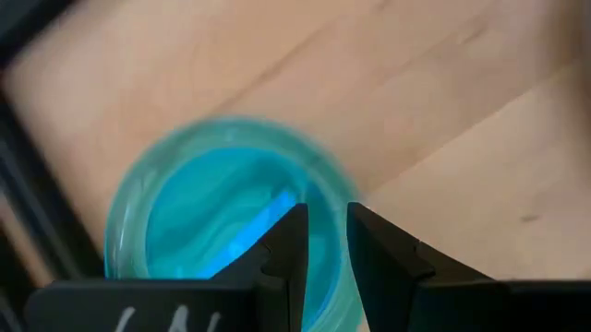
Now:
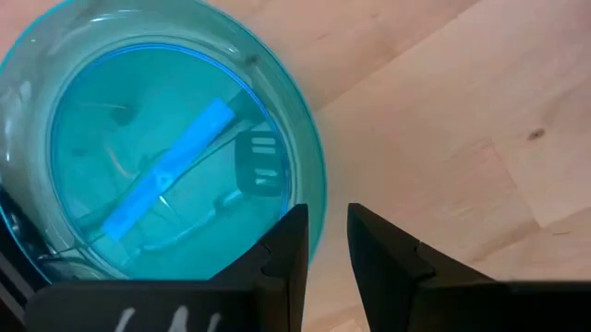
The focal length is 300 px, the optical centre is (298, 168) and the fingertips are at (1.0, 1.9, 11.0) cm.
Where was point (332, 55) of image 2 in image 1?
[375, 156]
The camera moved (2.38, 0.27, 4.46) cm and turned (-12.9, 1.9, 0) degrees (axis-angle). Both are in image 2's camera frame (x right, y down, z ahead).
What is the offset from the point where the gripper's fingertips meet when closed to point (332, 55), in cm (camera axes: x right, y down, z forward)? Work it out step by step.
Match in image 1: (375, 156)
Lens distortion: small
With the camera's turn undone = (375, 156) rotated by (12.9, -1.9, 0) degrees = (367, 87)
Shift in x = 367 − 332 = 35 px
Pixels from centre = 367 − 298 = 69 px
Depth = (focal length × move right − pixels from centre × move ahead) / shift = (300 × 2.38 − 69 × 4.46) / 35 = (714 − 307.74) / 35 = 406.26 / 35 = 11.6 cm
Right of the camera = (x − centre x) × depth / focal length = (332 − 298) × 11.6 / 300 = 1.3 cm
Down from the camera = (y − centre y) × depth / focal length = (55 − 168) × 11.6 / 300 = -4.4 cm
From the fingertips = (right, down, depth) − fingertips = (1.3, -4.4, 11.6) − (1.0, 1.9, 11.0) = (0.3, -6.3, 0.6) cm
Would the fingertips close on that exact spot? no
